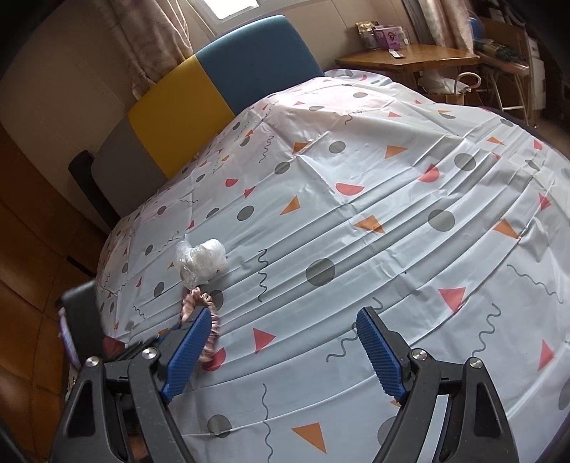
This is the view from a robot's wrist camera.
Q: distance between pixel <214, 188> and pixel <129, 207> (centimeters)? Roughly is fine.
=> 71 cm
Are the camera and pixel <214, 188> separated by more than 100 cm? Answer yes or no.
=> No
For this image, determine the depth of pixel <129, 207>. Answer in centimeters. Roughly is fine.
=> 84 cm
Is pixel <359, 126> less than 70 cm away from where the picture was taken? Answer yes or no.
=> Yes
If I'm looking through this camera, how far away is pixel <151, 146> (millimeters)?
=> 696 mm
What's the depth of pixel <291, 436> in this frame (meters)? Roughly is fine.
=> 0.13 m
